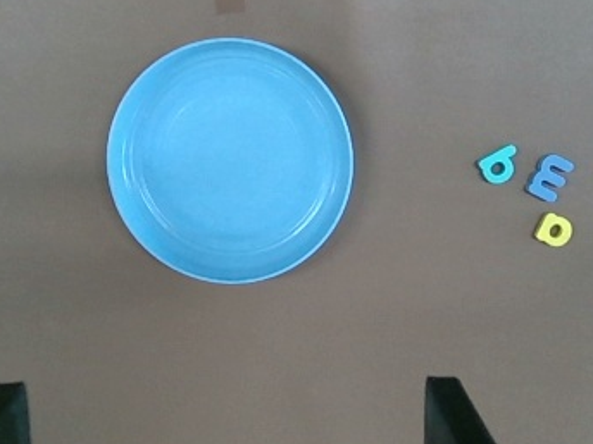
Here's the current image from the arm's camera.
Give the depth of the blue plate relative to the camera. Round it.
22 inches
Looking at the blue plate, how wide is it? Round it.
8 inches
